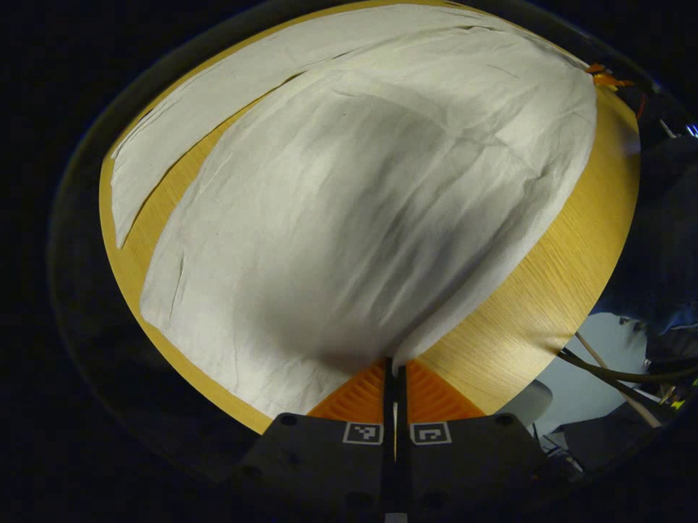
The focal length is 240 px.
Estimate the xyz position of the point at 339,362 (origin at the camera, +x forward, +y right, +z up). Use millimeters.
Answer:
(128, -8, -68)

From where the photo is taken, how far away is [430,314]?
0.122 m

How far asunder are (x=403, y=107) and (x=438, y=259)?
0.115 m

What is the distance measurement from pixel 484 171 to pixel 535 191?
39mm

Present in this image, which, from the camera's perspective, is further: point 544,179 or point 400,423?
point 544,179

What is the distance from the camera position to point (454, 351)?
4.74 inches

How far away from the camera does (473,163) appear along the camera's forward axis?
4.47 inches

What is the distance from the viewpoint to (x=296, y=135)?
0.126 meters

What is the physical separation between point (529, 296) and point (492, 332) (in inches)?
1.43

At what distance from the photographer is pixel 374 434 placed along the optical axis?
5.8cm

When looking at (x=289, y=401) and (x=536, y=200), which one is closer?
(x=536, y=200)

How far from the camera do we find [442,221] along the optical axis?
118mm

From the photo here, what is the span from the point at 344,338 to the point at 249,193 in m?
0.114

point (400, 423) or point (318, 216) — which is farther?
point (318, 216)

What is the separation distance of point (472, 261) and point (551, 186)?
0.087 meters

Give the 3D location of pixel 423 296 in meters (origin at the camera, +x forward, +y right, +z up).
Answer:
(0.122, 0.041, -0.022)

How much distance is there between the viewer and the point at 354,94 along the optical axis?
121mm

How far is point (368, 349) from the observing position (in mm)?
126

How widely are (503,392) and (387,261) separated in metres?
0.141

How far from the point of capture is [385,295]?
124mm

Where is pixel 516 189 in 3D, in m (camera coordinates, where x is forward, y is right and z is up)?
(0.110, 0.101, 0.053)
